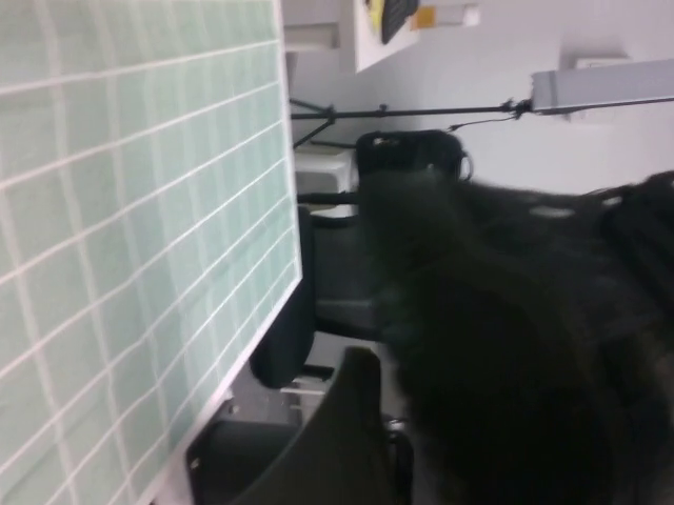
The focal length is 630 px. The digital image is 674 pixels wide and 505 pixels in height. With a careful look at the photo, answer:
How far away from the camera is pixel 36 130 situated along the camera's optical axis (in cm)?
28.8

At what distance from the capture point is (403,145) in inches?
84.48

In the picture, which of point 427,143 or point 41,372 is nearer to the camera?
point 41,372

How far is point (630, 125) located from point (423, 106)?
0.723 metres

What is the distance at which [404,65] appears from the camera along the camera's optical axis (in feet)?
7.694

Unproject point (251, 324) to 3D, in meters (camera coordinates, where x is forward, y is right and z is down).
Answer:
(0.559, -0.072, 0.055)

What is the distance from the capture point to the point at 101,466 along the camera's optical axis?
0.348 m

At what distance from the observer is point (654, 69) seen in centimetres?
177.9

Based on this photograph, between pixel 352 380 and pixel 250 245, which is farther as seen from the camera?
pixel 250 245

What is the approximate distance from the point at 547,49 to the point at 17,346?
2.288 metres

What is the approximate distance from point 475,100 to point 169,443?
2.146m

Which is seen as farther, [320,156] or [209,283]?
[320,156]

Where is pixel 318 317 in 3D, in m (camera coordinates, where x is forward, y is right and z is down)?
(2.013, -0.047, 0.177)

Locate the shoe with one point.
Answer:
(507,348)

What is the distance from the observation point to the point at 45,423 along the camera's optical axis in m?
0.303

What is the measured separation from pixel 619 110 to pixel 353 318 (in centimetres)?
119.9

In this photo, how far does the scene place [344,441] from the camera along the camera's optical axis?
0.075 metres

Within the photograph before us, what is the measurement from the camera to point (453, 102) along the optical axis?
236.2 centimetres
